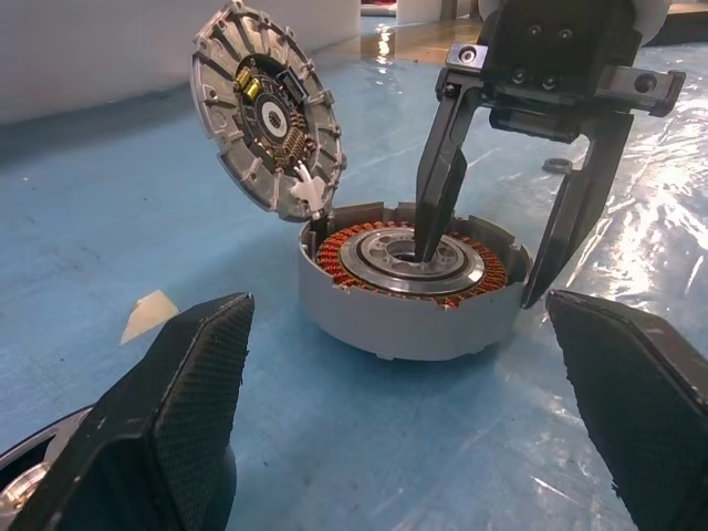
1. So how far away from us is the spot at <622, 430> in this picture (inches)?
I'd estimate 2.9 inches.
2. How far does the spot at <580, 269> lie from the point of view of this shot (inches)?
I'd estimate 9.1 inches.
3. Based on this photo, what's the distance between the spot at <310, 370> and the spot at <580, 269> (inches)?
Looks like 6.1 inches.
